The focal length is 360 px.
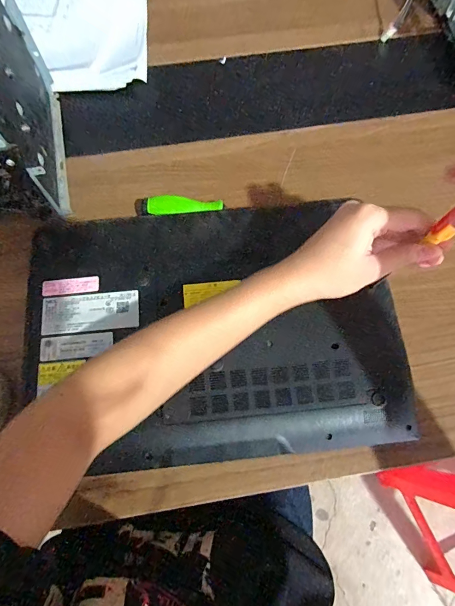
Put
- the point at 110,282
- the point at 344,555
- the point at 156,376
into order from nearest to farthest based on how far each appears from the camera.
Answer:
the point at 156,376 < the point at 110,282 < the point at 344,555

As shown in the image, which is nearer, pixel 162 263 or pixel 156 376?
pixel 156 376

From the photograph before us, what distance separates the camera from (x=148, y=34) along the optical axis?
549 mm

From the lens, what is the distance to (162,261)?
1.256 ft

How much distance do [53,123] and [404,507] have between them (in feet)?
3.90

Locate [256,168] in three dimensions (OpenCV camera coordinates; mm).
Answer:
(38, -171, 470)

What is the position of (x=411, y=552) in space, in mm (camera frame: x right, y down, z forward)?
(507, 687, 942)

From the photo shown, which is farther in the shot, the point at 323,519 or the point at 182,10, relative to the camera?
the point at 323,519

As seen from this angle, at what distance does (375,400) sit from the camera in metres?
0.33

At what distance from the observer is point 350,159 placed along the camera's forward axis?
475mm

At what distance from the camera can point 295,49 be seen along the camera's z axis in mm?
553

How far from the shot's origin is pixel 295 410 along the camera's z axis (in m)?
0.34

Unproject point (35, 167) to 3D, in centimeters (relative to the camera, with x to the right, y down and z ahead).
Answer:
(-18.8, -13.2, 36.0)

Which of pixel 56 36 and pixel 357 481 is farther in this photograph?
pixel 357 481

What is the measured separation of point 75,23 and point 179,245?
16.35 inches

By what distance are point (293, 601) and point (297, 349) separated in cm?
30.6

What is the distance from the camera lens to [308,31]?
0.57 metres

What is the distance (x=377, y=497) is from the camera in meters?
1.00

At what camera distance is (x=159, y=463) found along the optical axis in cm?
32.5

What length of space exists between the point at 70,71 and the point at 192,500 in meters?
0.56

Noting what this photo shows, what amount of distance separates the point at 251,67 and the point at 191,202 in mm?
279

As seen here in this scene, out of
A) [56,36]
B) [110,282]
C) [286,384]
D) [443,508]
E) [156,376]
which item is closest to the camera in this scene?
[156,376]

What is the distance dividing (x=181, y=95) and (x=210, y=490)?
1.736ft
